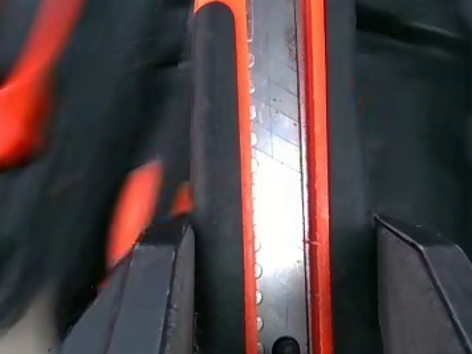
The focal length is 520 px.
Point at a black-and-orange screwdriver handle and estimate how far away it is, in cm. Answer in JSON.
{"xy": [345, 345], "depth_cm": 9.2}
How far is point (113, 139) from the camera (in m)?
0.160
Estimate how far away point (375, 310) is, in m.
0.093
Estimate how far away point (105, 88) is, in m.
0.162
